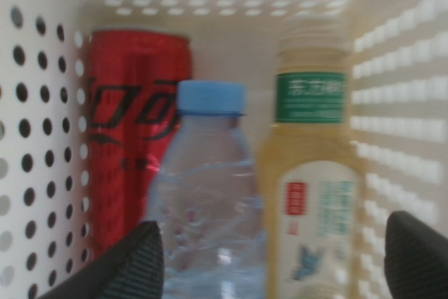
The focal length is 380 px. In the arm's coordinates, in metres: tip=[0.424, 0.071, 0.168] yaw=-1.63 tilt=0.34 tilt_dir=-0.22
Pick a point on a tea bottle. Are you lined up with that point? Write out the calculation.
Tea bottle: at (312, 183)
Spot straight below the gripper: (266, 205)
Gap right in the picture ≈ 0.024 m
Gap up in the picture ≈ 0.010 m
Picture right, in the arm's axes = (cos(yaw), sin(yaw)) = (cos(-1.63), sin(-1.63)) = (-0.059, -0.998)
Picture up, in the arm's axes = (-sin(yaw), cos(yaw)) = (0.998, -0.059)
Move = gap right · picture right + gap up · picture up = 0.024 · (-0.059, -0.998) + 0.010 · (0.998, -0.059) = (0.009, -0.025) m
New position = tip + move = (0.424, 0.071) + (0.009, -0.025) = (0.433, 0.046) m
Distance to move = √(0.009² + (-0.025)²) = 0.027 m
Lined up (within 0.02 m)? 0.027 ≥ 0.02, so no
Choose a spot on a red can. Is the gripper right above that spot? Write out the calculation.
Red can: at (137, 116)
Spot straight below the gripper: (266, 205)
Gap right in the picture ≈ -0.069 m
Gap up in the picture ≈ 0.049 m
Picture right, in the arm's axes = (cos(yaw), sin(yaw)) = (cos(-1.63), sin(-1.63)) = (-0.059, -0.998)
Picture up, in the arm's axes = (-sin(yaw), cos(yaw)) = (0.998, -0.059)
Move = gap right · picture right + gap up · picture up = -0.069 · (-0.059, -0.998) + 0.049 · (0.998, -0.059) = (0.053, 0.066) m
New position = tip + move = (0.424, 0.071) + (0.053, 0.066) = (0.477, 0.137) m
Distance to move = √(0.053² + 0.066²) = 0.085 m
Lined up (within 0.02 m)? 0.085 ≥ 0.02, so no
